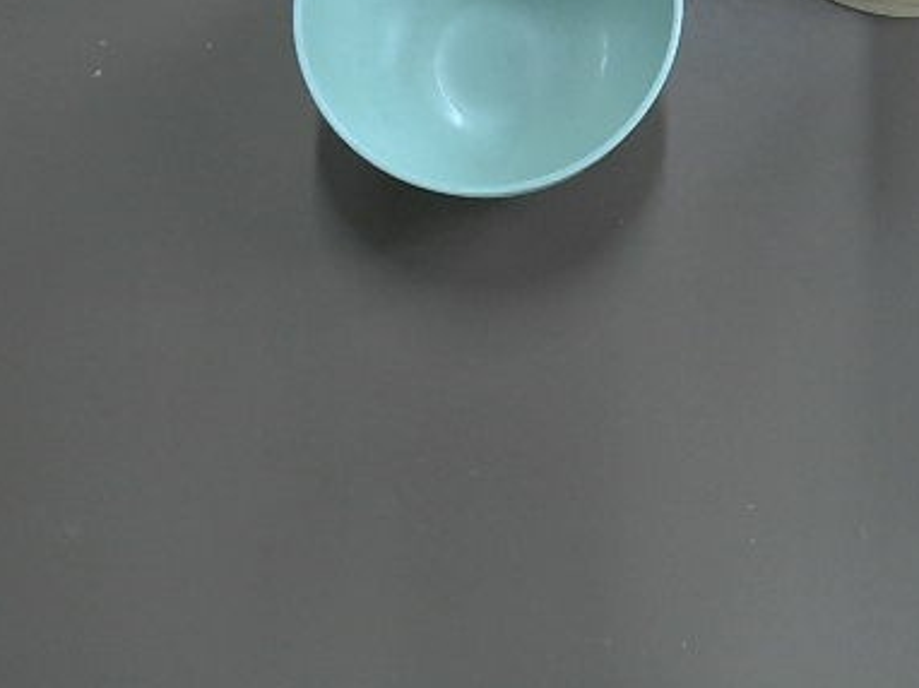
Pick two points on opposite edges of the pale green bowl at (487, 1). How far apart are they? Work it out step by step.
Physical size ~ 13.3 cm
Opposite edges: (294, 10), (682, 10)
Size in the image = 682 - 294 = 388 px
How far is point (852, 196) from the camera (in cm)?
41.9
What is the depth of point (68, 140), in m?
0.445
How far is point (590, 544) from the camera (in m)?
0.406
